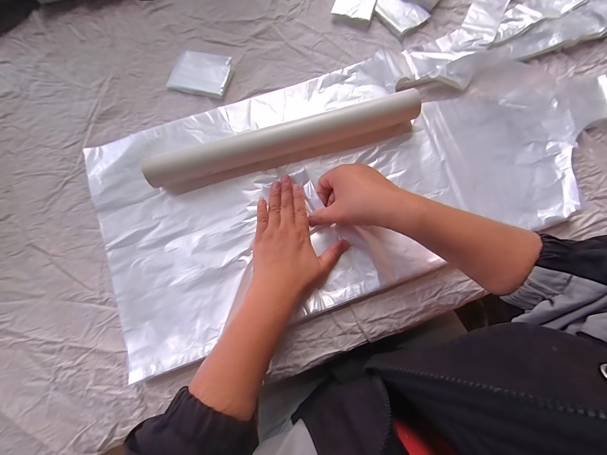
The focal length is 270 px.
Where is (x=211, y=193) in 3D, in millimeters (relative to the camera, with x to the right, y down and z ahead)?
(-124, -46, 358)

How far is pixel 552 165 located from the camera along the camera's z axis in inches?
14.05

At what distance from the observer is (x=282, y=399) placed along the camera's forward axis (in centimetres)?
38.5

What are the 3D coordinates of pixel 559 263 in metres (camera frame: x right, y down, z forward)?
(0.217, 0.030, 0.224)

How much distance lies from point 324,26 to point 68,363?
1.920ft

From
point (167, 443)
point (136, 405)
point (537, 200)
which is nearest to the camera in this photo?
point (167, 443)

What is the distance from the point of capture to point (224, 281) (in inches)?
12.90

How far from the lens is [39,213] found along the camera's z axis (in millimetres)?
348

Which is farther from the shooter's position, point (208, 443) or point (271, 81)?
point (271, 81)

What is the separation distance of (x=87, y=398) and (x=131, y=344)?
0.078m

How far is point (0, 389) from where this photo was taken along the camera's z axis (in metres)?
0.304

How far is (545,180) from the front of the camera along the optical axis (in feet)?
1.154

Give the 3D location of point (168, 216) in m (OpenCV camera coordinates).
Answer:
(-0.177, -0.014, 0.348)

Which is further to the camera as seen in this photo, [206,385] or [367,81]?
[367,81]

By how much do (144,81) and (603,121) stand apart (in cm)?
65.9

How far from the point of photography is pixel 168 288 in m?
0.328

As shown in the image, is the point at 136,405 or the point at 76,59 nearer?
the point at 136,405

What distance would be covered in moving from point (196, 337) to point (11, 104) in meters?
0.439

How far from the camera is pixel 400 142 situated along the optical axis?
0.375 metres

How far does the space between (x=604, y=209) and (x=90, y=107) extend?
0.737 meters

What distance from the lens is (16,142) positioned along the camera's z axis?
1.229 ft

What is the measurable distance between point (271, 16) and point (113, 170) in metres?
0.346

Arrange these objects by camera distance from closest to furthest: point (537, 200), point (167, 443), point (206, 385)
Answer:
point (167, 443), point (206, 385), point (537, 200)
